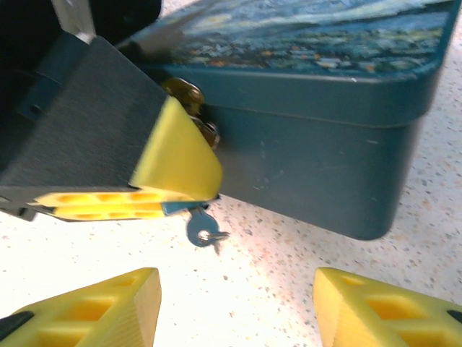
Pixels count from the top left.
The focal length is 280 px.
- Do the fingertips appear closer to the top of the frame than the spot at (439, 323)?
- yes
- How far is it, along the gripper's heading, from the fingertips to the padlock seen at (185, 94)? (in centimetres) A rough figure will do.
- 5 centimetres
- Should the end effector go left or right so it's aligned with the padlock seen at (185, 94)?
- left
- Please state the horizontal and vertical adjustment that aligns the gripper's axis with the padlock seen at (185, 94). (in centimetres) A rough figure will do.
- 2 centimetres left / 5 centimetres up
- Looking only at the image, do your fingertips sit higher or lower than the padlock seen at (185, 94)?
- lower
